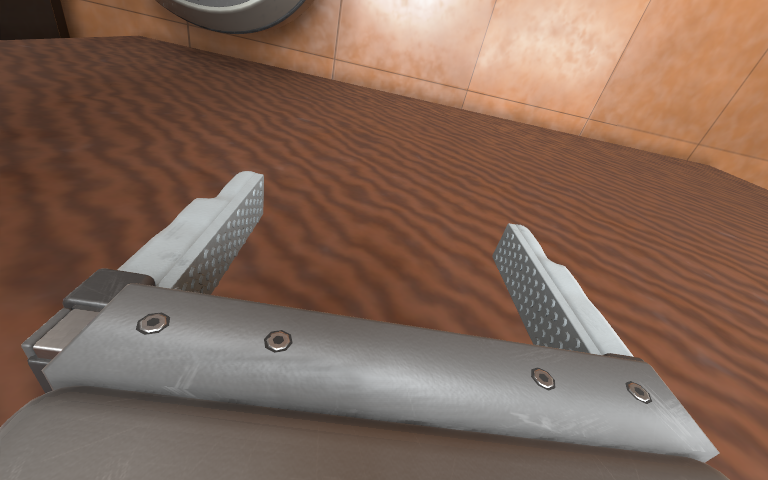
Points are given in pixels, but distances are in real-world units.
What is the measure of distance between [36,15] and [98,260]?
112.5 cm

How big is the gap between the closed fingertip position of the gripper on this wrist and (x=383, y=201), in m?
0.256

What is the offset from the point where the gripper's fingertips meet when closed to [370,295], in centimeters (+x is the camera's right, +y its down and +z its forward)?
(-1.2, 5.4, 10.7)

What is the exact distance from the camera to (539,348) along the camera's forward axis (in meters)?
0.070

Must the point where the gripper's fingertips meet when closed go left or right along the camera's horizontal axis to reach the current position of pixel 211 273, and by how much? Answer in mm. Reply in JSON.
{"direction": "left", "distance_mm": 54}

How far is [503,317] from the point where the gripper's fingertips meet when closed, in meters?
0.170

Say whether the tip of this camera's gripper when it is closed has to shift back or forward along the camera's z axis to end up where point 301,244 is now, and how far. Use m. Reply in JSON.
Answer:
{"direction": "forward", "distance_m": 0.144}

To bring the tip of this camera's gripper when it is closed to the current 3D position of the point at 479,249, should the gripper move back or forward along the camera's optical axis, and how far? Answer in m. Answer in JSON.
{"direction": "forward", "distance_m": 0.204}

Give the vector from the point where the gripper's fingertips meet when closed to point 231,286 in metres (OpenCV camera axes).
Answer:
(-0.111, 0.044, 0.085)

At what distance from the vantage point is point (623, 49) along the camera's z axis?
104.9 centimetres

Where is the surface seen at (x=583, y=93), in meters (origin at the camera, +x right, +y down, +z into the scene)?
(0.678, -0.498, 1.119)

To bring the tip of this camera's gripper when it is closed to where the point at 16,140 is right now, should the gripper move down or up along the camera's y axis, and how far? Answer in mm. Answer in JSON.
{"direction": "up", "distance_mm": 94}

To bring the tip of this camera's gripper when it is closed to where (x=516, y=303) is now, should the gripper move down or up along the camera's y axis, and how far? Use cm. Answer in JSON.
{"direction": "down", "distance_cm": 3.6}

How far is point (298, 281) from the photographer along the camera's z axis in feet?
0.840

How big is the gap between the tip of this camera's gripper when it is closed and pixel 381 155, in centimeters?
41.8

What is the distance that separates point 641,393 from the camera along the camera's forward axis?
0.215 ft

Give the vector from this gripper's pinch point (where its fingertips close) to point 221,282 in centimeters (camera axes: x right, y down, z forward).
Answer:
(-11.9, 4.1, 8.6)

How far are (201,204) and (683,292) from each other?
482 mm

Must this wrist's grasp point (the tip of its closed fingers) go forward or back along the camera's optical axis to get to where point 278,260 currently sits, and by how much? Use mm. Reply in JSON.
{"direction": "forward", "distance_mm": 119}

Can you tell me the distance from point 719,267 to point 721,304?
126mm
